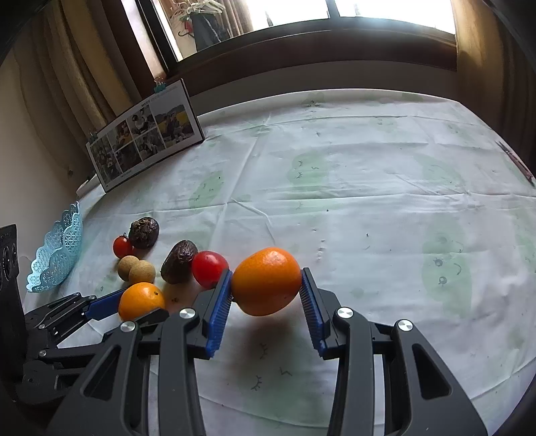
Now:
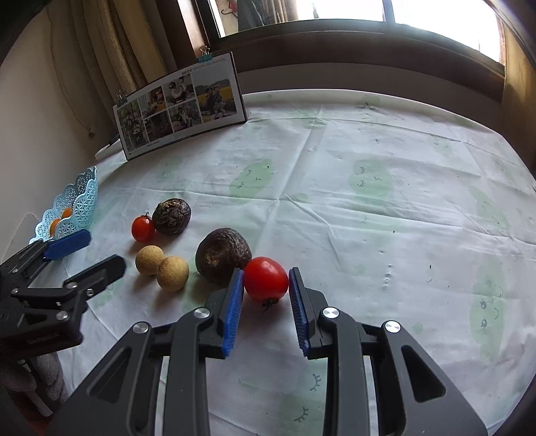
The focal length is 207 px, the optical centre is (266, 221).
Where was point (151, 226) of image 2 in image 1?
[129, 243]
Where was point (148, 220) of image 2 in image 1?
[125, 239]
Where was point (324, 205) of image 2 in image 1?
[264, 200]
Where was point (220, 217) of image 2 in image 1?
[182, 226]
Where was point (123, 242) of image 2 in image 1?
[109, 262]
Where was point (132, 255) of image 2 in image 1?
[116, 270]
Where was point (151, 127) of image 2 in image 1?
[122, 158]
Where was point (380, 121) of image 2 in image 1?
[323, 116]
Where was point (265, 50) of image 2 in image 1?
[219, 68]
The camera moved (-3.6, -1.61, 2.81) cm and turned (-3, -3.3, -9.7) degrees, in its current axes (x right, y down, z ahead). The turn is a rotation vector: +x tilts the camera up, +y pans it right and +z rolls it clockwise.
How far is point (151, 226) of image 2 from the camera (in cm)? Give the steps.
In image 1: (129, 243)
Lens distortion: too large to triangulate
Estimated depth ≈ 18.4 cm
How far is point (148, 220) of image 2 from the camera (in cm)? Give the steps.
In image 1: (125, 239)
Lens distortion: too large to triangulate
Estimated depth ≈ 18.3 cm
